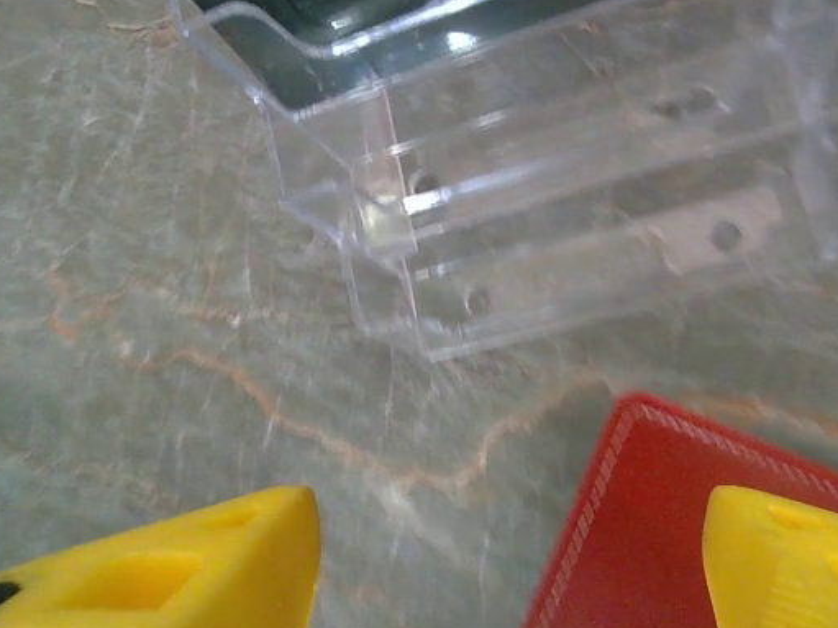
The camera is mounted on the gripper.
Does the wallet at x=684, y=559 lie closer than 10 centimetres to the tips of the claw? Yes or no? Yes
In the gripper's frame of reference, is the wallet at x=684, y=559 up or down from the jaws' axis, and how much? Down: 3.2 centimetres
